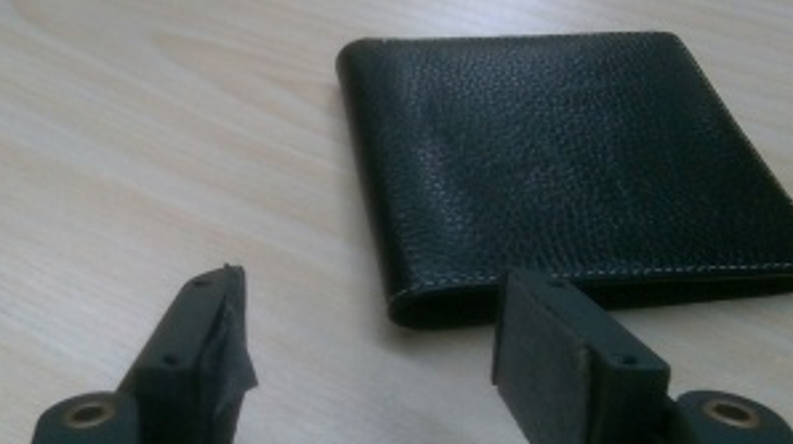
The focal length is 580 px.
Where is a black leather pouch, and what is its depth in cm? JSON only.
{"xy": [557, 155], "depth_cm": 15.3}
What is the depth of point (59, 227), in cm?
16.1
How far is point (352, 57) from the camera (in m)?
0.175
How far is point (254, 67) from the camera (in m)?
0.197
